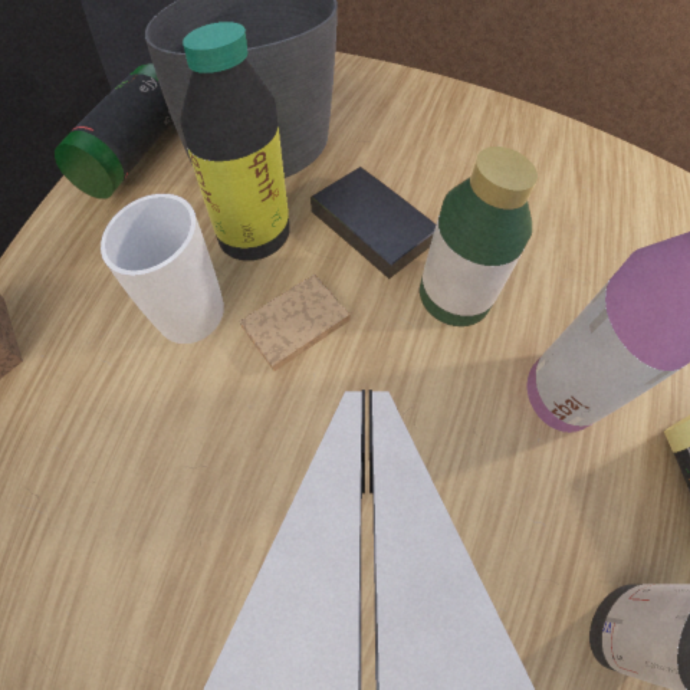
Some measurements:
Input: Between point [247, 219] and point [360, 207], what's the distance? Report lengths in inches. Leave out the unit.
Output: 3.1
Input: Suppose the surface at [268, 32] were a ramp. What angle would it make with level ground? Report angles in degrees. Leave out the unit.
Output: 87
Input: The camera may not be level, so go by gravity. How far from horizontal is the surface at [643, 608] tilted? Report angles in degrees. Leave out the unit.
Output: 90
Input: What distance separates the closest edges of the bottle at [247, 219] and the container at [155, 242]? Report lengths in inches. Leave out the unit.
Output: 0.9
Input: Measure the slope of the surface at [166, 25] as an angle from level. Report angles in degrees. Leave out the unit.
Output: 89
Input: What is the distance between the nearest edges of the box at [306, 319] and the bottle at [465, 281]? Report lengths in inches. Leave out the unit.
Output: 1.9
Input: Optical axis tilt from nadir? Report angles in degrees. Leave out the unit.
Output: 25
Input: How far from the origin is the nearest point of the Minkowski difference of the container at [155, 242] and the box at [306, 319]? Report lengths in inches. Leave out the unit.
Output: 0.6
